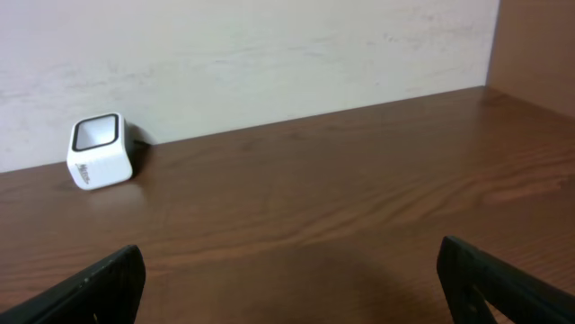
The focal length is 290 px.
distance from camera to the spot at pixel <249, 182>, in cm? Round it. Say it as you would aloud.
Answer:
Forty-three centimetres
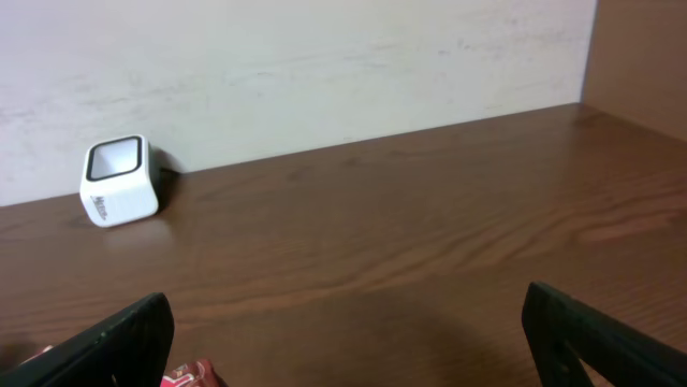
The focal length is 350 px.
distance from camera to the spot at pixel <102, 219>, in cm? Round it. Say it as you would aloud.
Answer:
Forty-six centimetres
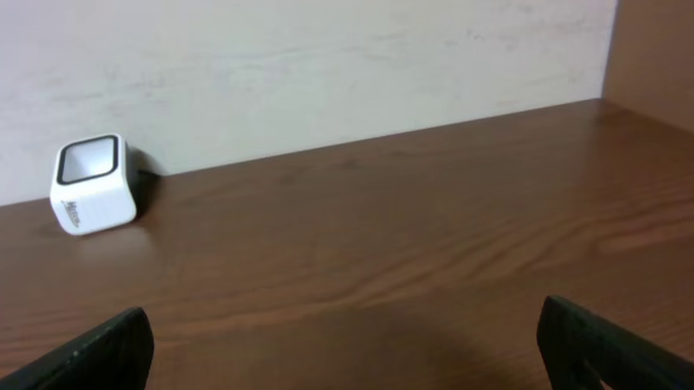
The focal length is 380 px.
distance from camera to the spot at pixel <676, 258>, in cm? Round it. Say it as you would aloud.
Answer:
Thirty-three centimetres
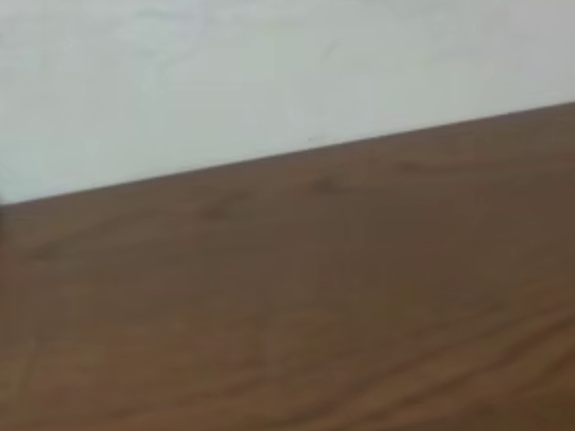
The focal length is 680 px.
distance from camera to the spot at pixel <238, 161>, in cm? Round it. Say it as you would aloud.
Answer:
Sixty centimetres
